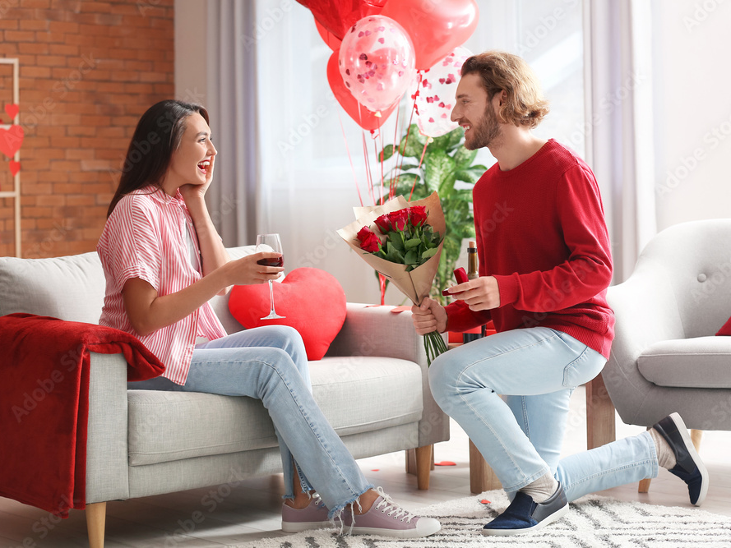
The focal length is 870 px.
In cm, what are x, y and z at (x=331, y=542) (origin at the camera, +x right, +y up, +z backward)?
(-8, -65, -210)

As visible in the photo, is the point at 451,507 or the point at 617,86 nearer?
the point at 451,507

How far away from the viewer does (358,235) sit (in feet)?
6.97

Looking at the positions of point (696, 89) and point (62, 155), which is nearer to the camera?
point (696, 89)

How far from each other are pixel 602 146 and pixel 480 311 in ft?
6.52

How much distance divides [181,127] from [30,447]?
0.87m

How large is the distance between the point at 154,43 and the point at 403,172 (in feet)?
7.87

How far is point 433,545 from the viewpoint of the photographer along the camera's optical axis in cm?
207

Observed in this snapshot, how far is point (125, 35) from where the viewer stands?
5838mm

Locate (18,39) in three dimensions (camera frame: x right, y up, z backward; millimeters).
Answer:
(-2193, 1487, -5487)

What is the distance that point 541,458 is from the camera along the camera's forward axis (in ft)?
7.12

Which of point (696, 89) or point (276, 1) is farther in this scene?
point (276, 1)

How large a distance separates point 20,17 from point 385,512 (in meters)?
4.59

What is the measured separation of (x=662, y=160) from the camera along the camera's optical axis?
3933mm

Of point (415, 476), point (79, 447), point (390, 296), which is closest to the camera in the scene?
point (79, 447)

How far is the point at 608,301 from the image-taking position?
257 cm

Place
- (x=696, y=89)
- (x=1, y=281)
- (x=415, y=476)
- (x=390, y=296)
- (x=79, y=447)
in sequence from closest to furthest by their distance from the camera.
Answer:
(x=79, y=447) < (x=1, y=281) < (x=415, y=476) < (x=696, y=89) < (x=390, y=296)

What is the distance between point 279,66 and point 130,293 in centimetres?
364

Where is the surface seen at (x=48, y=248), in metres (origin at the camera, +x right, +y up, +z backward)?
(-2.05, 0.17, -5.62)

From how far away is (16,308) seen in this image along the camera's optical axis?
7.75ft

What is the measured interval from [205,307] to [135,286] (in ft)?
1.12

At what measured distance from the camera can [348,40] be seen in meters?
3.37

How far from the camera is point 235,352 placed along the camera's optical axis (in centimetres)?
220
